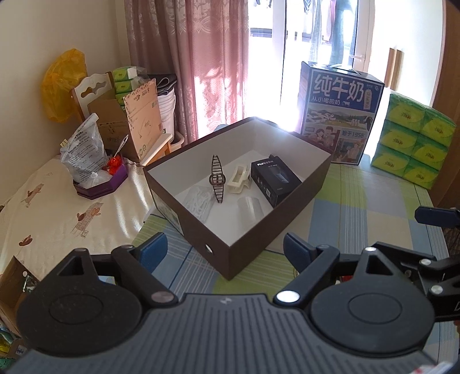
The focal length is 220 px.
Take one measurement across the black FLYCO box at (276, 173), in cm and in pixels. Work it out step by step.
Actual size ~ 9.3 cm
Edge pixels: (259, 189), (286, 165)
Size in pixels = sqrt((286 - 259)**2 + (189 - 165)**2) = 36 px
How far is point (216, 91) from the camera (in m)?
1.58
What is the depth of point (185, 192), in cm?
52.8
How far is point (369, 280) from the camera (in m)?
0.06
